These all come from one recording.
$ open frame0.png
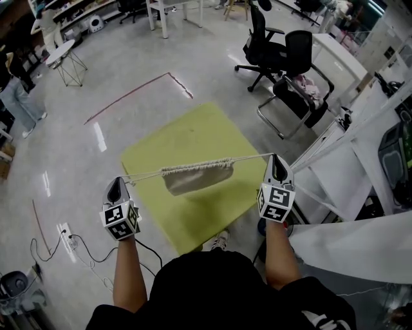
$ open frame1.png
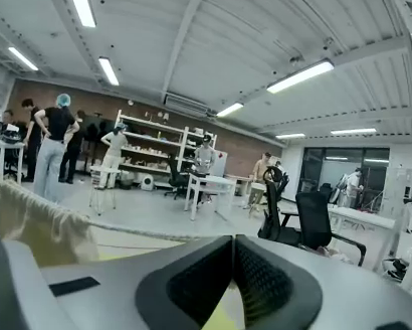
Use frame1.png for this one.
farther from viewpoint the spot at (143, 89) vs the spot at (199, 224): The spot at (143, 89)
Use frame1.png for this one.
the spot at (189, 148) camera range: 4.80 m
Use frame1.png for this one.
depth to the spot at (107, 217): 2.10 m
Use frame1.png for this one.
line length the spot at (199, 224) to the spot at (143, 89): 4.08 m
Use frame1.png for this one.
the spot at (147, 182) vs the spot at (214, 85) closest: The spot at (214, 85)
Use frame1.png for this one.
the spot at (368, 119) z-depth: 2.16 m
